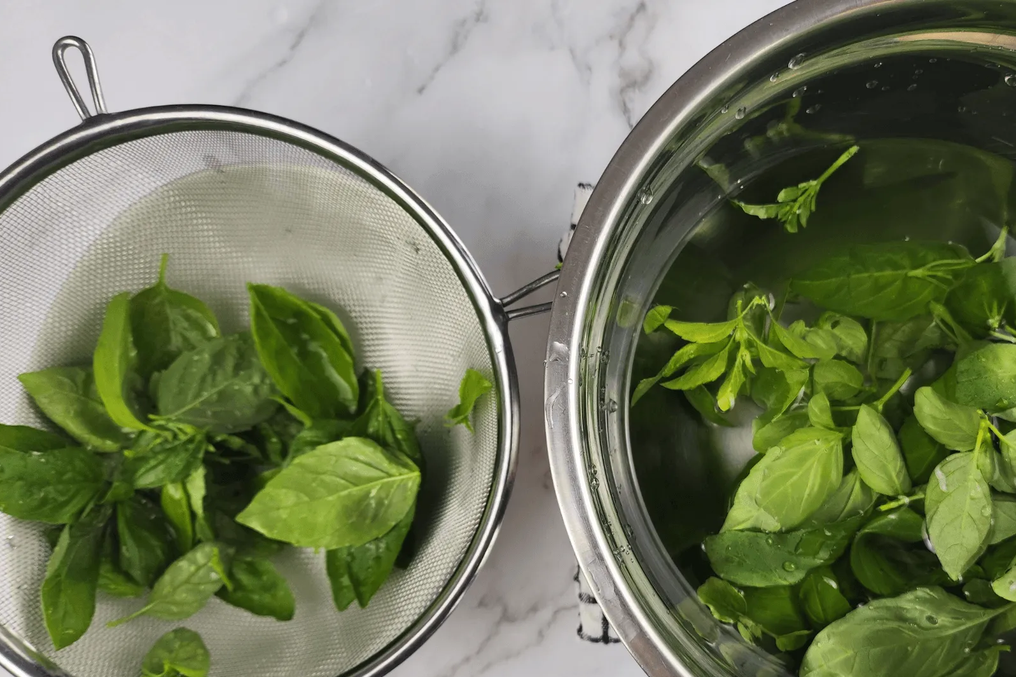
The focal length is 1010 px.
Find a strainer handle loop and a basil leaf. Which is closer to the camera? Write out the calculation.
Strainer handle loop: pixel (70, 81), depth ≈ 35.4 cm
Basil leaf: pixel (895, 642), depth ≈ 31.8 cm
Comparison: 31.8 < 35.4
Closer: basil leaf
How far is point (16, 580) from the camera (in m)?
0.381
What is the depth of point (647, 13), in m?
0.412
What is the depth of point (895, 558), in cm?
33.9
